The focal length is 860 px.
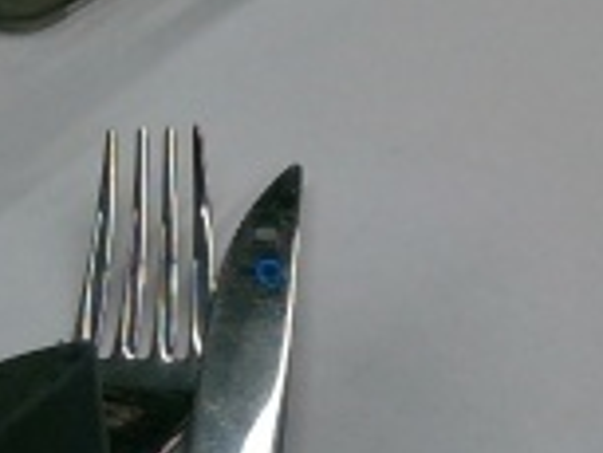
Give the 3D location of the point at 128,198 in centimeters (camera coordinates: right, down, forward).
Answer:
(-3.3, -0.5, 18.1)

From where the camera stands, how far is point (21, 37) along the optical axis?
219 millimetres

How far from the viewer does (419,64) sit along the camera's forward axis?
0.210 meters

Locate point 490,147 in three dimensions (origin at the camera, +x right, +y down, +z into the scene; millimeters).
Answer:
(43, -18, 190)

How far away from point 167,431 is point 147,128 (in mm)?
79

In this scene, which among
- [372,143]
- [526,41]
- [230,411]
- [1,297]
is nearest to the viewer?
[230,411]

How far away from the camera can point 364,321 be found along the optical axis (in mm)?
158

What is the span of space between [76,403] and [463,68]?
5.99 inches

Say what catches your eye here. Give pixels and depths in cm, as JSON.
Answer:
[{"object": "knife", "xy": [242, 415], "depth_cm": 14.0}, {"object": "metal fork", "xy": [147, 238], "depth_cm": 17.2}]

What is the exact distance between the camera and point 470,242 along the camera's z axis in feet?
0.560

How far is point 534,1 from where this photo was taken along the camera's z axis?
0.228 metres

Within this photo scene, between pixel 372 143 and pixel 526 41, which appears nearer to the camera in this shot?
pixel 372 143

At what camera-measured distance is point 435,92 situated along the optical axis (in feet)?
0.666

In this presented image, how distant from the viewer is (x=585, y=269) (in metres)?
0.165

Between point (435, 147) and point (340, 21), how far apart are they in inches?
1.99

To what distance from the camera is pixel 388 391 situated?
14.7cm

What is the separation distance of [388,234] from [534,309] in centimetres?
3.3

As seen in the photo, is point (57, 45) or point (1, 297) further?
point (57, 45)
